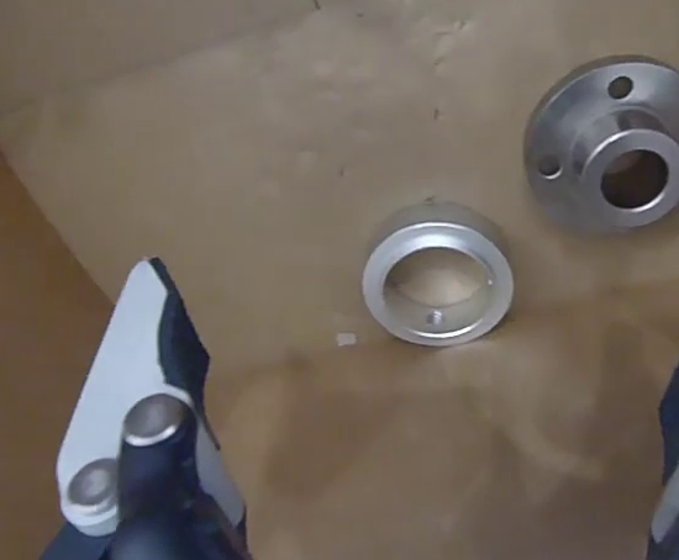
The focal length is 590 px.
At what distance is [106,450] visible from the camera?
0.095 m

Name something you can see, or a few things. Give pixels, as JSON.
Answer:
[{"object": "metal ring", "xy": [440, 328]}]

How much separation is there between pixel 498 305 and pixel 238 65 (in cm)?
10.8

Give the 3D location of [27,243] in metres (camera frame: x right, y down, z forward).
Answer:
(-0.096, -0.011, 0.208)

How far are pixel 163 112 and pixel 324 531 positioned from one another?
0.420 ft

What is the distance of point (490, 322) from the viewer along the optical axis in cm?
19.6

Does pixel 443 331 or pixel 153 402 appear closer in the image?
pixel 153 402

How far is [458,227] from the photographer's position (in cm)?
17.9

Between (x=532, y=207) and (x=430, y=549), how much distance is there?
0.099m

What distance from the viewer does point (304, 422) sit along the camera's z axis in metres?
0.211

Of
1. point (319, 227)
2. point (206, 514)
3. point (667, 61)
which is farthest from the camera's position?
point (319, 227)

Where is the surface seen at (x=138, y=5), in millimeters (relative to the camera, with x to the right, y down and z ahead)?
(-55, -73, 167)

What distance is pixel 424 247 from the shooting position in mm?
184

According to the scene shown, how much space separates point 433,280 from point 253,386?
79 mm

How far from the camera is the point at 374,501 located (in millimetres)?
177

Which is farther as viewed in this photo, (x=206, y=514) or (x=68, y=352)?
(x=68, y=352)

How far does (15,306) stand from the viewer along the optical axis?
199 mm

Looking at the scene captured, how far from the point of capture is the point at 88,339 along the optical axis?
22.1 centimetres
